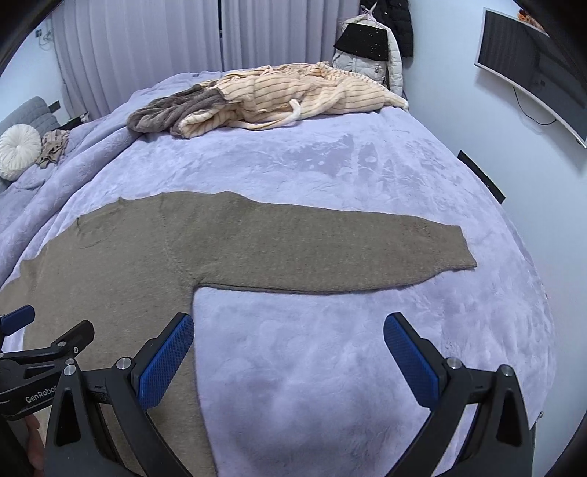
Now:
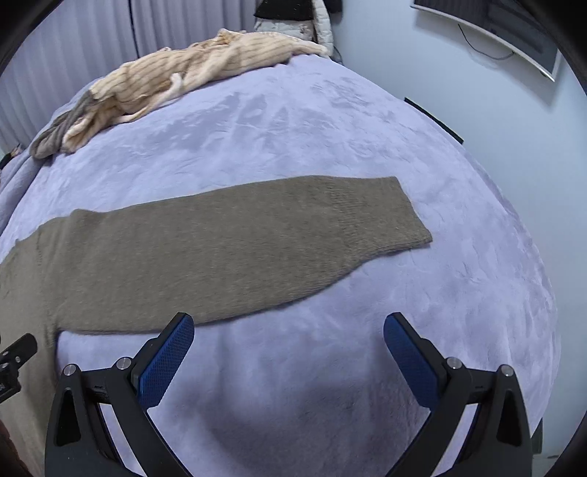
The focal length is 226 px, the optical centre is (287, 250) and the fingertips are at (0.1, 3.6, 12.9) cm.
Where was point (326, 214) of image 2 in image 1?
[424, 241]
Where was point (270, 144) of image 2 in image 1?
[386, 187]
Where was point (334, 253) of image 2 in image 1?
[429, 263]
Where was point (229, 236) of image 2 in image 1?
[371, 242]
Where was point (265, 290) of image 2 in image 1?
[396, 276]
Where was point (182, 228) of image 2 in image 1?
[336, 230]
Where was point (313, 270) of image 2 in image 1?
[419, 270]
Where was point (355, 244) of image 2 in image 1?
[439, 260]
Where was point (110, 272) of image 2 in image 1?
[275, 248]
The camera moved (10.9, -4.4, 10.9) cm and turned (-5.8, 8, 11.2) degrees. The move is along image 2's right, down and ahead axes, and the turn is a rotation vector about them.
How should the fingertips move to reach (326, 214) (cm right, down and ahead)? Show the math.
Match in image 1: (424, 241)
Lens distortion: too large to triangulate
Depth ≈ 18.0 cm
Right of the camera ≈ 3.2 cm
Down from the camera ≈ -3.0 cm
From the fingertips = (right, down, depth) - fingertips = (3.2, -3.0, 18.0) - (0.1, 3.6, 12.9) = (3.1, -6.6, 5.1) cm
Is that point where the fingertips would close? no
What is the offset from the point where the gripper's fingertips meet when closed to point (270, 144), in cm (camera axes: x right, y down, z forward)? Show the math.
Match in image 1: (386, 187)
Lens distortion: too large to triangulate
Depth ≈ 23.4 cm
Right of the camera ≈ -1.9 cm
Down from the camera ≈ -12.0 cm
From the fingertips = (right, down, depth) - fingertips = (-1.9, -12.0, 23.4) - (0.1, 3.6, 12.9) = (-2.0, -15.6, 10.5) cm
Is that point where the fingertips would close? no
